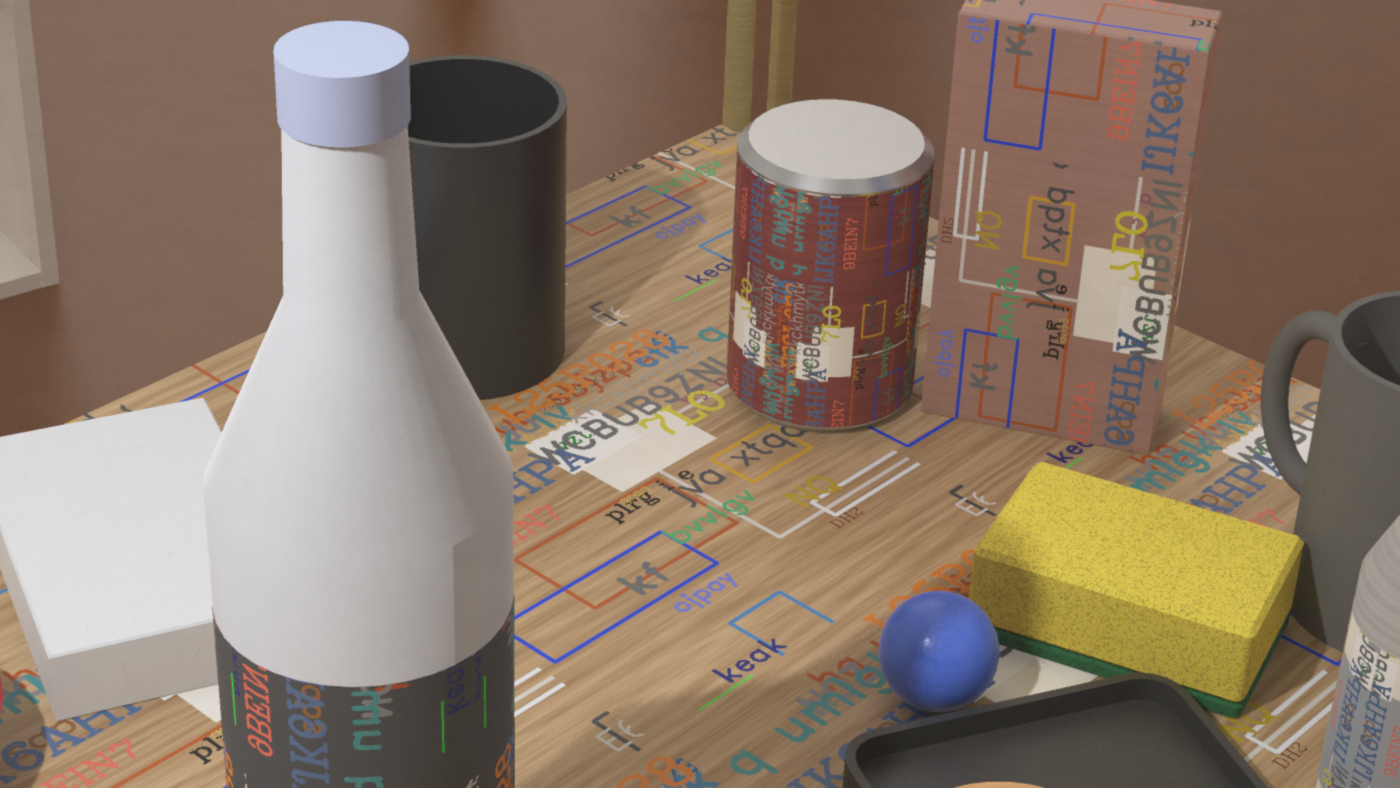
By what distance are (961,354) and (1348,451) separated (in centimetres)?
18.1

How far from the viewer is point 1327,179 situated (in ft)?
9.857

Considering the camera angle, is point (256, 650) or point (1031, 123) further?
point (1031, 123)

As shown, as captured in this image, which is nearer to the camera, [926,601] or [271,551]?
[271,551]

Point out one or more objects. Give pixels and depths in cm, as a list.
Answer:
- ball (938, 651): 84.8 cm
- sponge (1136, 585): 87.5 cm

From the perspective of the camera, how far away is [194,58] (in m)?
3.171

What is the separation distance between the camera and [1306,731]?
2.857 ft

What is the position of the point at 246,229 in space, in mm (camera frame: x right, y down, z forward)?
(-486, -176, 2817)

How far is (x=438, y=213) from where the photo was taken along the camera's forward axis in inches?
38.61

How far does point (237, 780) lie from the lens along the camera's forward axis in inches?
26.51

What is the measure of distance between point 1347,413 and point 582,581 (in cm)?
26.9

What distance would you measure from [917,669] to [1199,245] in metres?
2.080

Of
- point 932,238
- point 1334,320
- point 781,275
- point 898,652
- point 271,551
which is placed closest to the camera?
point 271,551

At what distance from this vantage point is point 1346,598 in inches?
35.33

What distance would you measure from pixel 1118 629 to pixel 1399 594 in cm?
13.3

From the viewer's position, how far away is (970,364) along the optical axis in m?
1.011

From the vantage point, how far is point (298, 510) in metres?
0.616

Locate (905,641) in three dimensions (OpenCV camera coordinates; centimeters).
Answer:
(6.7, 8.0, 85.3)
